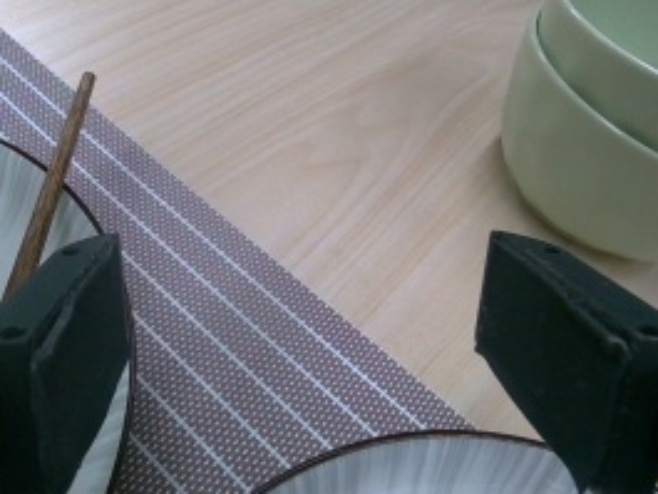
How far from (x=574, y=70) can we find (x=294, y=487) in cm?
15.4

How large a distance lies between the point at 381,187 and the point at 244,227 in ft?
0.209

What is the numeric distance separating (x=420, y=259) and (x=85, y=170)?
13.4cm

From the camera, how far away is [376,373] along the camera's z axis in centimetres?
18.1

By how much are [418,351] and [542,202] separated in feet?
0.268

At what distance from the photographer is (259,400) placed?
0.164 meters

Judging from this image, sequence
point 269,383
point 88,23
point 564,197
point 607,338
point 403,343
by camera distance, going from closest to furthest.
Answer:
point 607,338 → point 269,383 → point 403,343 → point 564,197 → point 88,23

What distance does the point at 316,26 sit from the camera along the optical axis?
0.291 m

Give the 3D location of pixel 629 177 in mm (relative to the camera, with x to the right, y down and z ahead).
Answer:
(95, -22, 186)

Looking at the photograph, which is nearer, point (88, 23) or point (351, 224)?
point (351, 224)

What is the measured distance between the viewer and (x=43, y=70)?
22.2cm

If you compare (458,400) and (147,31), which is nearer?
(458,400)

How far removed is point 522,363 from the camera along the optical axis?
9.3 centimetres

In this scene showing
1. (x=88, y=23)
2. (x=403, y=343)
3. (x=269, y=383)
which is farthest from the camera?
(x=88, y=23)

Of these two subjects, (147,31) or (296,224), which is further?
(147,31)

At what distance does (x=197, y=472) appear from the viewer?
148mm

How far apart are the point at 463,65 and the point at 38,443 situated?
0.947 ft

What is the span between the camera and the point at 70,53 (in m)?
0.232

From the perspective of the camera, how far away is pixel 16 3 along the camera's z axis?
24.4 cm

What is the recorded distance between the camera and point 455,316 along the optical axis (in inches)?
7.99

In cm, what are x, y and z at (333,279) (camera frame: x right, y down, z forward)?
(0.1, 1.2, 19.8)

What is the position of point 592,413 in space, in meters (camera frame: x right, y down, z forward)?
(0.035, 0.022, 0.079)
